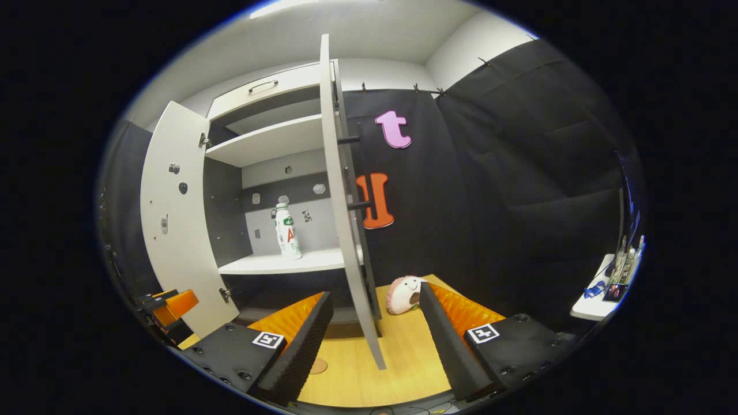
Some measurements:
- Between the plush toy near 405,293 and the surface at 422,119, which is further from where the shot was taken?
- The surface at 422,119, by depth.
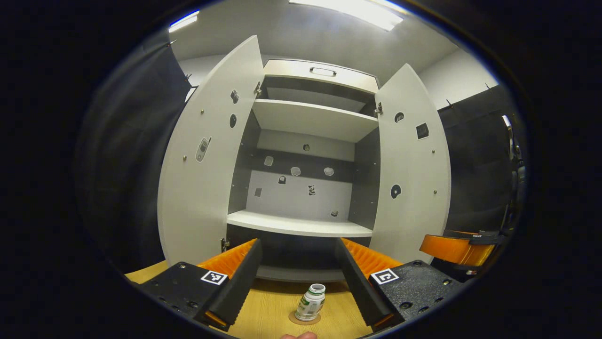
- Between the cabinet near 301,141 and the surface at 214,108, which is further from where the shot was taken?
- The cabinet near 301,141, by depth.
